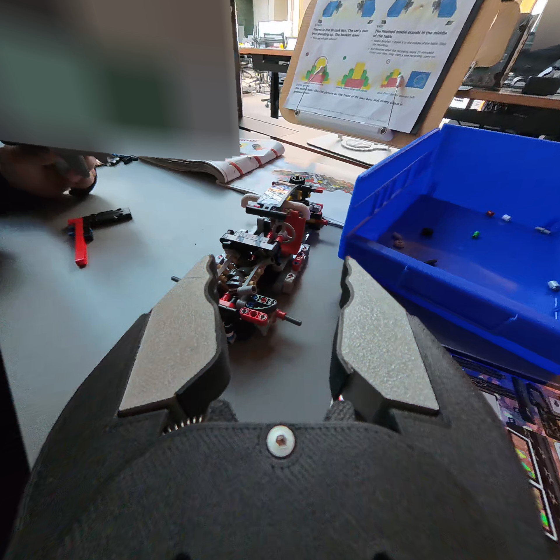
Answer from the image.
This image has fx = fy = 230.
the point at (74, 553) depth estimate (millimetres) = 36
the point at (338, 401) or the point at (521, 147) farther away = point at (521, 147)
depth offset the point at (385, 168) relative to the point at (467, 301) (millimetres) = 51
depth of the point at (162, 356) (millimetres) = 72
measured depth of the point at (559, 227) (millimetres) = 321
